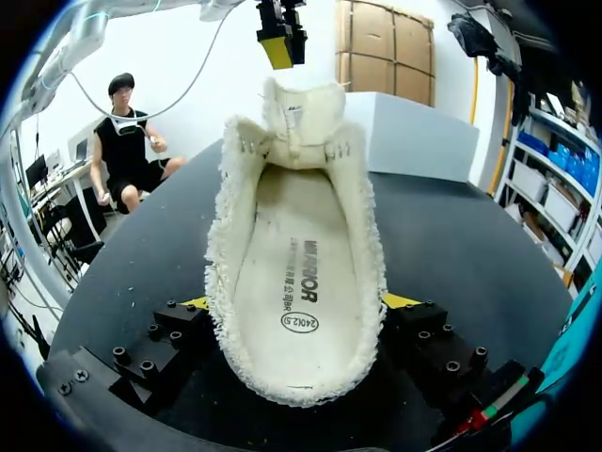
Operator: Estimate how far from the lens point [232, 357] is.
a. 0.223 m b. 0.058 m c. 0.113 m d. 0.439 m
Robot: b.
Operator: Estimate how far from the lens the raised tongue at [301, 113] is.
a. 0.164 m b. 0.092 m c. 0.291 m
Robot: a.
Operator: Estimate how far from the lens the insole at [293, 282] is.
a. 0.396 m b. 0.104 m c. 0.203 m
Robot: b.
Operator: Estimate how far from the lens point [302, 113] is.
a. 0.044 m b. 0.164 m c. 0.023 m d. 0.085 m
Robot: b.
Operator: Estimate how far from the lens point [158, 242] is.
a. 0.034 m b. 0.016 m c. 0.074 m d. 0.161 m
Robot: d.
